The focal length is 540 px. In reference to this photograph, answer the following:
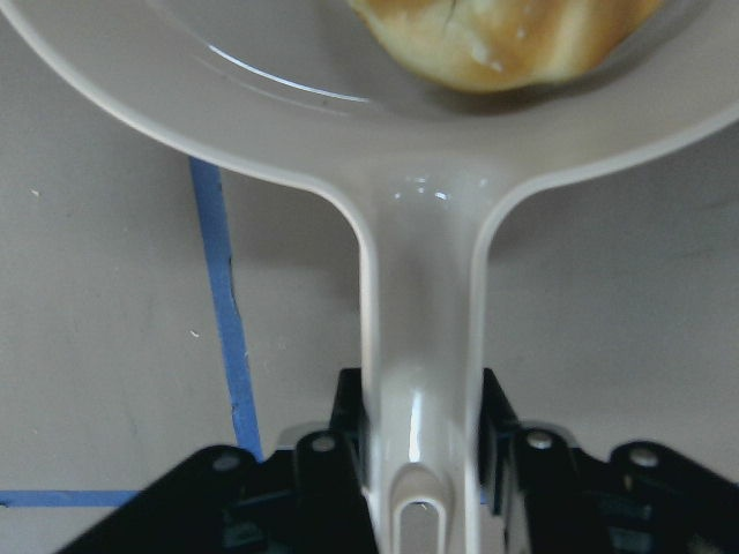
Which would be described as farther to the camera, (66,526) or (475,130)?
(66,526)

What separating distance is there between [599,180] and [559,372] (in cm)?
7.9

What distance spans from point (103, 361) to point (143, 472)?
5.9 centimetres

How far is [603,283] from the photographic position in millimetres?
205

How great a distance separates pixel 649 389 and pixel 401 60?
16.8cm

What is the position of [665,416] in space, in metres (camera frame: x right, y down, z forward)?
(0.122, 0.060, 0.229)

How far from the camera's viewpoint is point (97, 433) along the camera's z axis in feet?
0.768

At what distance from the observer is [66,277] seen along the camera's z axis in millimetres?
205

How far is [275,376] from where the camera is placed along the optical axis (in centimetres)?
22.2

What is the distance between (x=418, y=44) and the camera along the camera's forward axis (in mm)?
142

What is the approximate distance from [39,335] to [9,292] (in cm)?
2.0

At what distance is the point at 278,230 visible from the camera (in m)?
0.197

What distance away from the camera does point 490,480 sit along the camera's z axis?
0.417 feet

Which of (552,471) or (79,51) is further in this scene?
(79,51)

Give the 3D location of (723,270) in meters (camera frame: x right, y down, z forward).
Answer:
(0.130, -0.002, 0.203)

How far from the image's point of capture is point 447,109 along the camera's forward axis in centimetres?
17.5

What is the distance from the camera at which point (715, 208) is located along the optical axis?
0.193m

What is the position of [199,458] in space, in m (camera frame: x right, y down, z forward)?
(-0.034, 0.035, 0.103)

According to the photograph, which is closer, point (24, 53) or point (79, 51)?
point (79, 51)

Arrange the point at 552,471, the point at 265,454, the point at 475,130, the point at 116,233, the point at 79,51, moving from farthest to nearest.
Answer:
1. the point at 265,454
2. the point at 116,233
3. the point at 475,130
4. the point at 79,51
5. the point at 552,471

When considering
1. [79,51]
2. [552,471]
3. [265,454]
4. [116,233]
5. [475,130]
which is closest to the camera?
[552,471]

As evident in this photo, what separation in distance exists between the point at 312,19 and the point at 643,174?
0.124m

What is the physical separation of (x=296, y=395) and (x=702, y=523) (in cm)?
16.2
